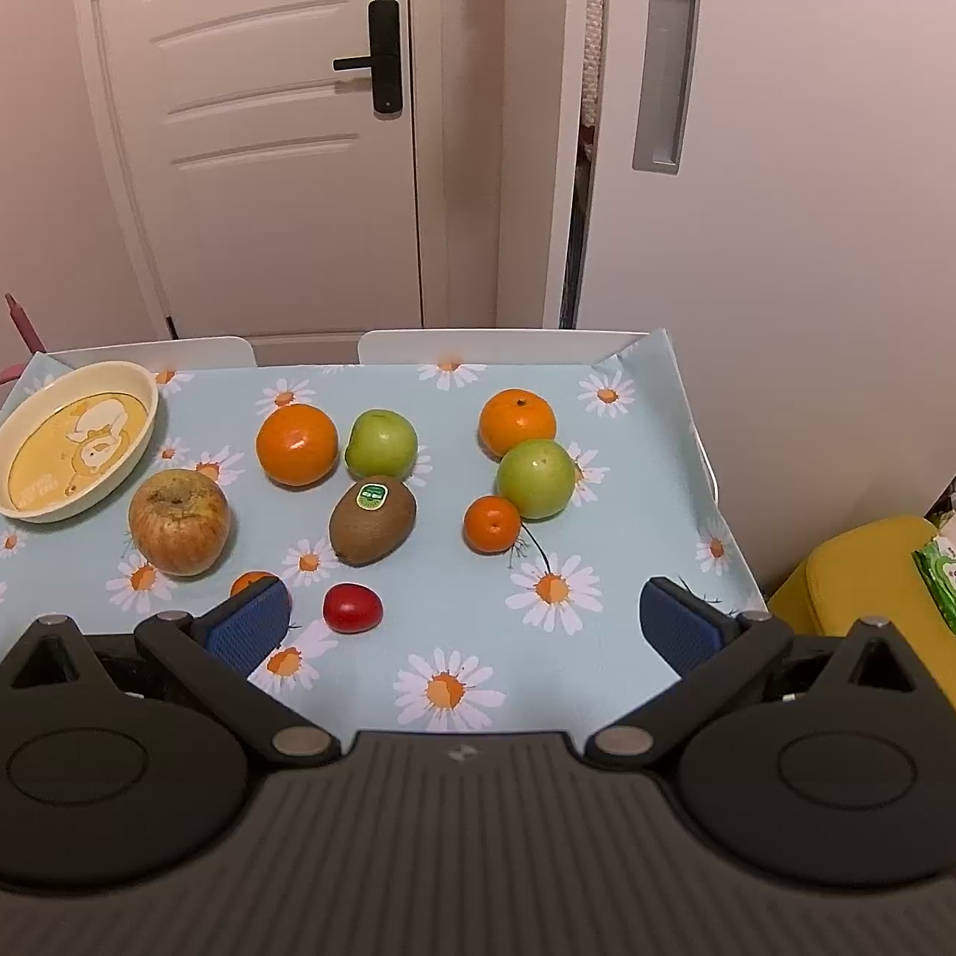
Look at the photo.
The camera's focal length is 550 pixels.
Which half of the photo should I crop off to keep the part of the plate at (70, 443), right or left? right
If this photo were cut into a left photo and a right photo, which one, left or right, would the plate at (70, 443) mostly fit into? left
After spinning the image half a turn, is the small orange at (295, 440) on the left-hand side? no
